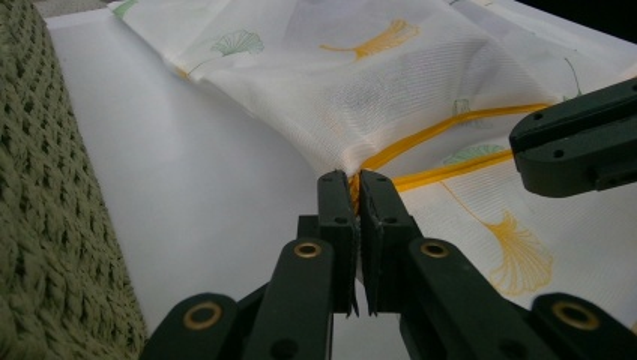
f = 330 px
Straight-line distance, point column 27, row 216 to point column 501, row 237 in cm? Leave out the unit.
19.6

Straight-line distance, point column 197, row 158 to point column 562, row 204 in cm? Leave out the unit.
22.5

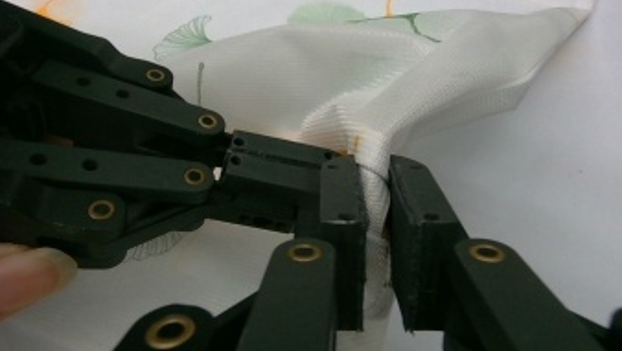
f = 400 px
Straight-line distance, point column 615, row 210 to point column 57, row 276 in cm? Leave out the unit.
20.0

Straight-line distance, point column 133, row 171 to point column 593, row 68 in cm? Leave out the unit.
23.1

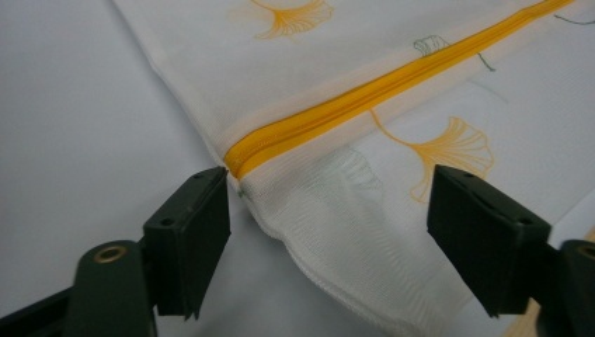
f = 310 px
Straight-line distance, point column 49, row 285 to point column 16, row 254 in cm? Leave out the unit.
1.8

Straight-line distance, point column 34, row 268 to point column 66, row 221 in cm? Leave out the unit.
1.8

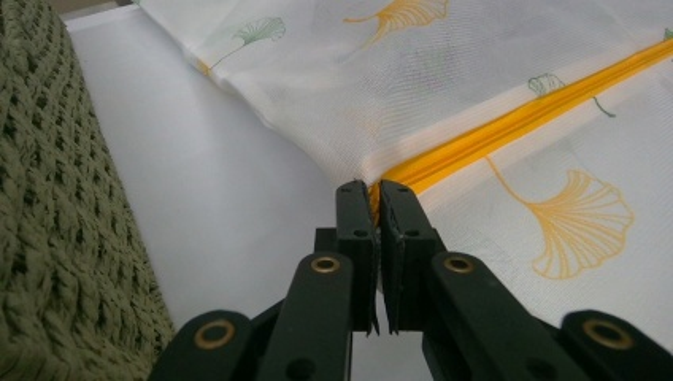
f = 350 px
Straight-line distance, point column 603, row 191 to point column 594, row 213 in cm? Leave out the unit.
1.7

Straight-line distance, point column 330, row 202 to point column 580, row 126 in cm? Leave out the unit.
14.6

